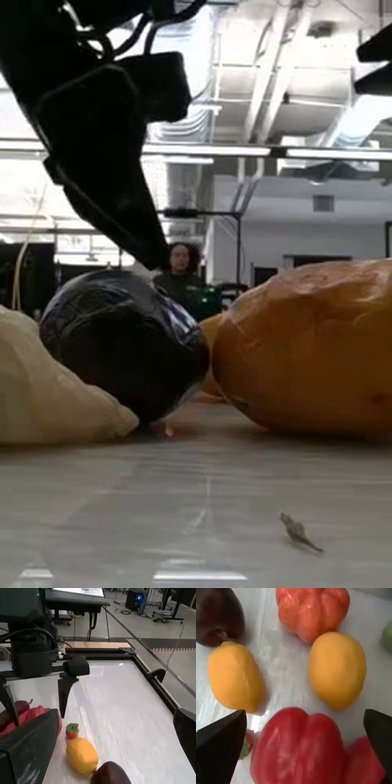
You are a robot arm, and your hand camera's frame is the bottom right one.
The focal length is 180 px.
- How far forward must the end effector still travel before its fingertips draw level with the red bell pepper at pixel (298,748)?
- 12 millimetres.
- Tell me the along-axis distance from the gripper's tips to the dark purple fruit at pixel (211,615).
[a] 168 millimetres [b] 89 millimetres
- b
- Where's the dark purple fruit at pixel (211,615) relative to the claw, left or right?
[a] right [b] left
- b
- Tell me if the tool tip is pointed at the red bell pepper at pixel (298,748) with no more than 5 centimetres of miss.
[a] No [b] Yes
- b
